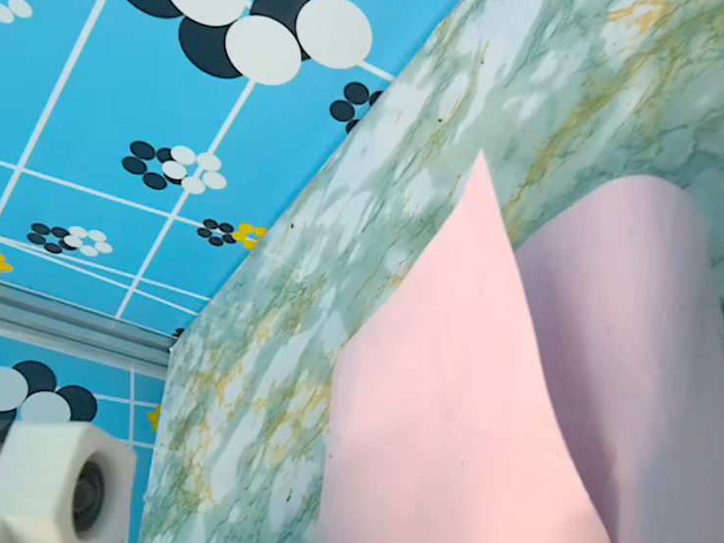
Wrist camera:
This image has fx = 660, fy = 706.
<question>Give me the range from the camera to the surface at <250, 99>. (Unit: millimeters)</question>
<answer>565 millimeters or so.</answer>
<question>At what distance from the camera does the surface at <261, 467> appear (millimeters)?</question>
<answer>The depth is 463 millimeters.</answer>
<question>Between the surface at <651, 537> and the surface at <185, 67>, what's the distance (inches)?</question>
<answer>About 20.1 inches.</answer>
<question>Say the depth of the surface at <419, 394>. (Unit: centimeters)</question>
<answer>Looks like 17.4 centimeters.</answer>
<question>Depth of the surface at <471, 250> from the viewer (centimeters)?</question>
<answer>Its depth is about 15.9 centimeters.</answer>
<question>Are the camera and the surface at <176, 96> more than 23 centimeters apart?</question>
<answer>yes</answer>
